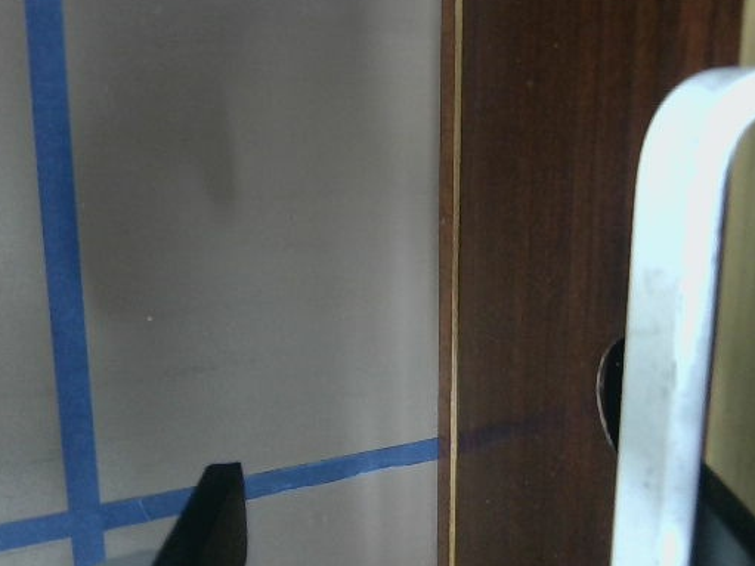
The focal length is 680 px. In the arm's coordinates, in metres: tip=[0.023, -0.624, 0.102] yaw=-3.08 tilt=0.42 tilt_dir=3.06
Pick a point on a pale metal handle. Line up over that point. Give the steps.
Pale metal handle: pixel (698, 126)
Where the gripper would land: (314, 339)
Offset right in the picture ≈ 0.018 m
Offset up in the picture ≈ 0.081 m
Picture right, in the arm's axes = (cos(yaw), sin(yaw)) = (cos(-3.08), sin(-3.08)) = (-0.998, -0.062)
Picture up, in the arm's axes = (-sin(yaw), cos(yaw)) = (0.062, -0.998)
Move = offset right × picture right + offset up × picture up = 0.018 × (-0.998, -0.062) + 0.081 × (0.062, -0.998) = (-0.013, -0.082) m
New position = tip + move = (0.023, -0.624) + (-0.013, -0.082) = (0.010, -0.706) m
Distance to move = √((-0.013)² + (-0.082)²) = 0.083 m
Lined up before the move (within 0.02 m)? 0.083 ≥ 0.02, so no
